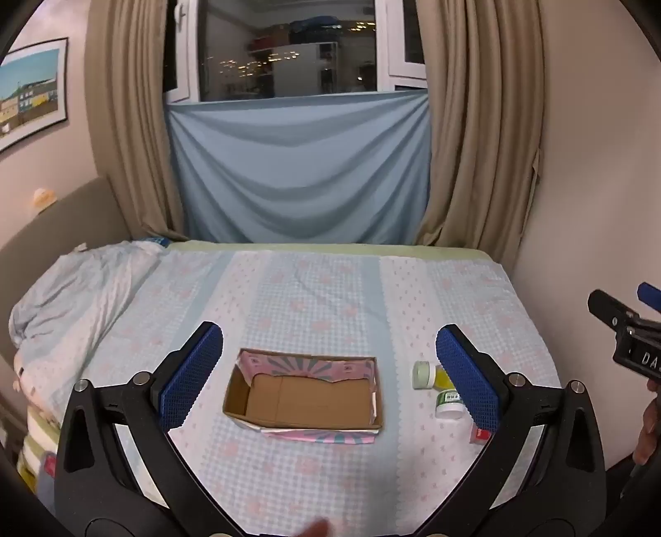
Prompt: From where this photo was taken, how far away is pixel (296, 446)? Tell me briefly.
Response: About 43.5 cm.

Prompt: Could you tell me how far apart pixel (296, 446) and pixel (184, 146) really are? Tell me briefly.
Response: Roughly 130.9 cm in a straight line.

Prompt: What distance is pixel (184, 146) from the camera at? Tell me briefly.
Response: About 102.5 cm from the camera.

